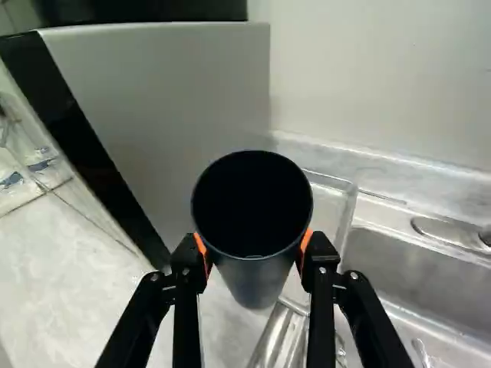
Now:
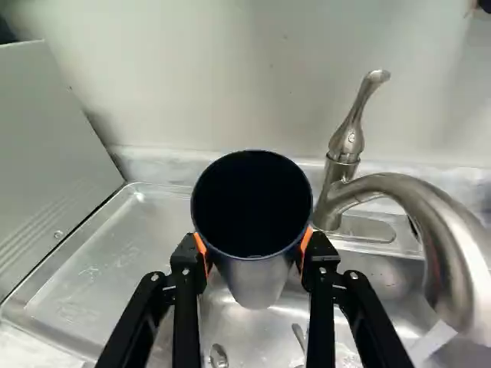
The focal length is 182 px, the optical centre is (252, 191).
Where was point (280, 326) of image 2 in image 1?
[399, 336]
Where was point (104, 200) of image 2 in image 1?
hidden
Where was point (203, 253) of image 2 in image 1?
on the gripper
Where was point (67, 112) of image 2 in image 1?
[264, 92]
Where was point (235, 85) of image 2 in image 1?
[431, 85]
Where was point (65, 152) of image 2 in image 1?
[254, 127]
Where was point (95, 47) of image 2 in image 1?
[296, 37]
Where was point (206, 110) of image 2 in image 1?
[382, 105]
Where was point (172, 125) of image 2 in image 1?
[334, 116]
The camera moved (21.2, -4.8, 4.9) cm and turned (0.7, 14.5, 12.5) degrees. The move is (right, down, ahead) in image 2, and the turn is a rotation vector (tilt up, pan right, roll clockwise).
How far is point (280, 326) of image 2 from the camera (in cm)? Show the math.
Match in image 1: (399, 336)
Lens distortion: too large to triangulate
Estimated depth ≈ 40.1 cm
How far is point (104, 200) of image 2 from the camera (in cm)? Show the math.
Match in image 1: hidden, so can't triangulate
Estimated depth ≈ 41.0 cm
